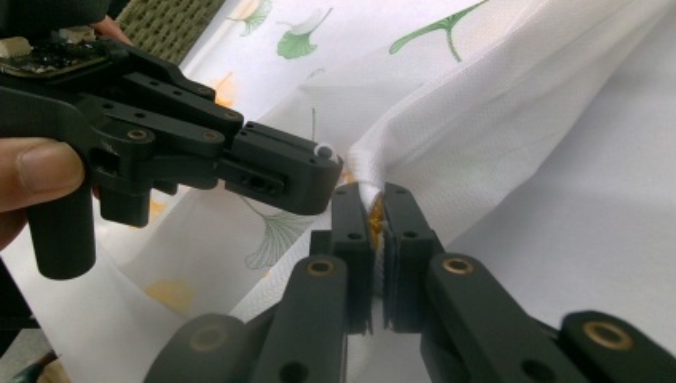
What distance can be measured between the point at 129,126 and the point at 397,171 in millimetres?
93

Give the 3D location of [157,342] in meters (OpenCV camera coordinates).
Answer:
(-0.115, 0.097, 0.219)

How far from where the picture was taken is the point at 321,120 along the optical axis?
0.24m

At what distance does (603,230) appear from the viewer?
0.14m

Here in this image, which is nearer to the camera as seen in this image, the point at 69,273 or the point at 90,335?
the point at 69,273

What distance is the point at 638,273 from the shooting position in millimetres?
125

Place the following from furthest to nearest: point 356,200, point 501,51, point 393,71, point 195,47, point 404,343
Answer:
point 195,47
point 393,71
point 404,343
point 501,51
point 356,200

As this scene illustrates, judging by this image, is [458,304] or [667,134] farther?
[667,134]

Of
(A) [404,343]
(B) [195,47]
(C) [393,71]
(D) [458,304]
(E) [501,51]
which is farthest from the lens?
(B) [195,47]

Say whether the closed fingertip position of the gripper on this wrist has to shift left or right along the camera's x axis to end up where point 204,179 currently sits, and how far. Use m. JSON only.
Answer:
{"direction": "left", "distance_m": 0.055}

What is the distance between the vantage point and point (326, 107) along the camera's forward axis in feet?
0.80

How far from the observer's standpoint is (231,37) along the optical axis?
14.61 inches

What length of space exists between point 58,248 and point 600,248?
0.23m

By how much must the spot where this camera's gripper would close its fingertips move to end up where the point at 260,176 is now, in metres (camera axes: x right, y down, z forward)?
(-0.035, -0.012, 0.008)

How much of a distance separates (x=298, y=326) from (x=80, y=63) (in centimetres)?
13.1

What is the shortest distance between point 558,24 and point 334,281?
0.438 feet

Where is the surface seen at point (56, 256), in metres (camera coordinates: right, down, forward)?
(-0.130, 0.030, 0.159)

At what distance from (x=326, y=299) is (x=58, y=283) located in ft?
1.17

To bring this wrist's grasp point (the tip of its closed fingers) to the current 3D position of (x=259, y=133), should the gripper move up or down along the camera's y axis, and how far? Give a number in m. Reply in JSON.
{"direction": "up", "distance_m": 0.028}

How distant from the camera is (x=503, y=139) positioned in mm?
145

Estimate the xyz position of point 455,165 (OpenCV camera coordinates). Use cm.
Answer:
(4.8, -1.1, 14.2)

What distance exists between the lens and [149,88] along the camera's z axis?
0.13 m

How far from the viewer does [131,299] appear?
0.823 ft

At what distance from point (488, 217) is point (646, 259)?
0.06m

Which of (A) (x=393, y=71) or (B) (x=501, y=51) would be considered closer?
(B) (x=501, y=51)

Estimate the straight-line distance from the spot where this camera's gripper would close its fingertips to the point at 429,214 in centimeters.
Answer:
3.7

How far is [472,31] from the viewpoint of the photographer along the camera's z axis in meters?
0.22
